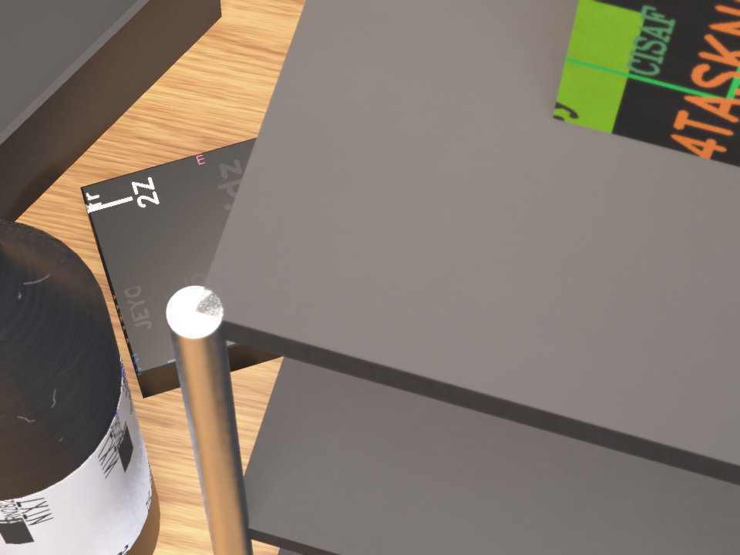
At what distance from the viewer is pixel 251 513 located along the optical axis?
0.560 meters

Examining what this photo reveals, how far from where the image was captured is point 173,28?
0.789m

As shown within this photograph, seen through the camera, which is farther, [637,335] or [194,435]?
[194,435]

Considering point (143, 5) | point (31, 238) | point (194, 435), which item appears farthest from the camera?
point (143, 5)

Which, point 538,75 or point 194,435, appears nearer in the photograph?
point 538,75

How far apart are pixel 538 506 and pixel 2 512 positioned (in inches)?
6.36

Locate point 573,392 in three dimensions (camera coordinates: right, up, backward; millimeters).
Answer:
(42, -24, -409)

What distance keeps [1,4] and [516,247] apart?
1.477 ft

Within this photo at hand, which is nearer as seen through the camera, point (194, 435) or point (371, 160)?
point (371, 160)

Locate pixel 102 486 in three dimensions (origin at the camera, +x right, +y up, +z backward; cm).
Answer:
(-8.4, -6.6, -61.5)

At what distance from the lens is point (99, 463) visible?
598mm

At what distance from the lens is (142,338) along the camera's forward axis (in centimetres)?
73.4

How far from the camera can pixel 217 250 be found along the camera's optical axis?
0.420 metres

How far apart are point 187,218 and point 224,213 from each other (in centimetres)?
1.4

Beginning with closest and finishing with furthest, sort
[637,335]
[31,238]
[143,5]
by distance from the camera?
1. [637,335]
2. [31,238]
3. [143,5]

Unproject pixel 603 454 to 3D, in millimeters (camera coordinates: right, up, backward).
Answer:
(68, -52, -570)

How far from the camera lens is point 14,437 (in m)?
0.543

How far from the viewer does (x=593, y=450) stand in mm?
570

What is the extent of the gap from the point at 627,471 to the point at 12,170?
0.972 ft

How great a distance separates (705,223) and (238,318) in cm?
10.3

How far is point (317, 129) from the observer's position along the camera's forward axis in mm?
432

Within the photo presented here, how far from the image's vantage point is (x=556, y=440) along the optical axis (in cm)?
57.1

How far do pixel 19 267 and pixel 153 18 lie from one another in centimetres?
26.5
